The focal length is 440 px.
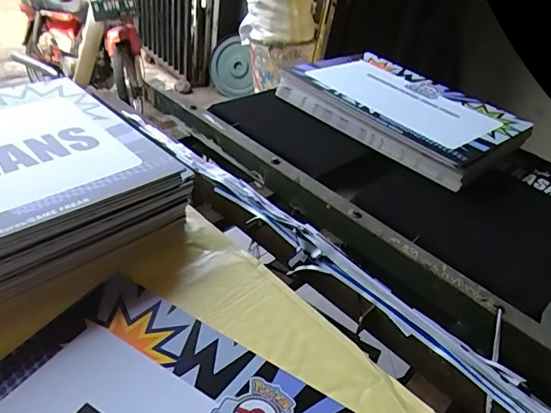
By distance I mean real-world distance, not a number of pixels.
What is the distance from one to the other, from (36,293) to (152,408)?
0.787 feet

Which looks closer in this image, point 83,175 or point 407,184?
point 83,175

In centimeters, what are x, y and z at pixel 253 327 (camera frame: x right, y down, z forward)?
(-3.2, 17.4, 63.3)

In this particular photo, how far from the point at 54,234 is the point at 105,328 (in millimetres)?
146

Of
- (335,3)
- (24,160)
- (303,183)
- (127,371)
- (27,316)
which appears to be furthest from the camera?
(335,3)

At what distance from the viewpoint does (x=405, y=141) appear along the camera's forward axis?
3.474 ft

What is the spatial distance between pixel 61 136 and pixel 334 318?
0.558 metres

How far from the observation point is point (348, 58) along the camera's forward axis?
142.4 centimetres

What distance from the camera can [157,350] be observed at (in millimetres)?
575

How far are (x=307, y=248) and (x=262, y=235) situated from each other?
9.7 cm

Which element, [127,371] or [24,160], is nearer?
[127,371]

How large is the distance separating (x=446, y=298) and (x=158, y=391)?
46.2 cm

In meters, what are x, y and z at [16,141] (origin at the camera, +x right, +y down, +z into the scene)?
(-0.410, -0.102, 0.700)

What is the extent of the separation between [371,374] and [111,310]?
0.369 meters

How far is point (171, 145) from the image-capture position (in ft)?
3.029

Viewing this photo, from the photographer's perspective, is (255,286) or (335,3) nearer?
(255,286)

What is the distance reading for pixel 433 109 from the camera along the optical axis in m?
1.183

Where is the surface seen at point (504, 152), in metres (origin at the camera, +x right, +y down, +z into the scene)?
(0.577, -0.136, 1.115)

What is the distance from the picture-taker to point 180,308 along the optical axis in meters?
0.633

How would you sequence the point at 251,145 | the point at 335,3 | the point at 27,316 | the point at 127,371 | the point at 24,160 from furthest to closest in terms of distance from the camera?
1. the point at 335,3
2. the point at 251,145
3. the point at 24,160
4. the point at 27,316
5. the point at 127,371

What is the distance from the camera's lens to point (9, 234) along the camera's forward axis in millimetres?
552

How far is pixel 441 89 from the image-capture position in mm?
1323

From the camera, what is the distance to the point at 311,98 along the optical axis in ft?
4.024
